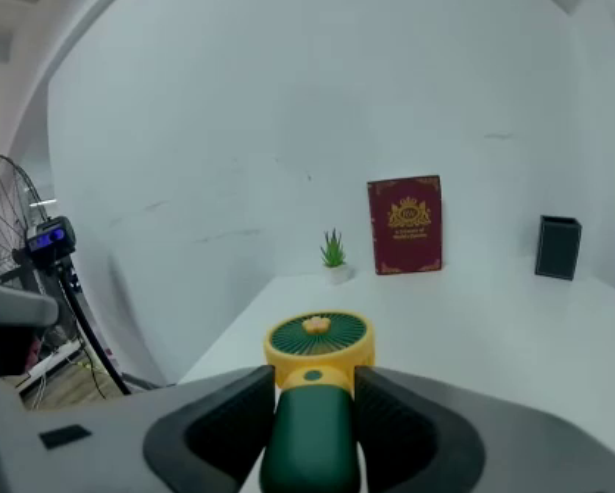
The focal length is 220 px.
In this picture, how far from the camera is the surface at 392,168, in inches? 18.9 inches from the camera.
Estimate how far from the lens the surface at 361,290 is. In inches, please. It's about 18.4 inches away.
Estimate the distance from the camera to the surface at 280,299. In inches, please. It's about 19.6 inches away.
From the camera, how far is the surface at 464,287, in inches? The depth is 15.1 inches.
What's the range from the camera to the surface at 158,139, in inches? It's roughly 24.4 inches from the lens.
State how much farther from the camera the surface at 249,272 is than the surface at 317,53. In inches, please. The surface at 249,272 is 8.5 inches farther back.
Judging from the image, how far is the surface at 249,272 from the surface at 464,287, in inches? approx 22.2 inches
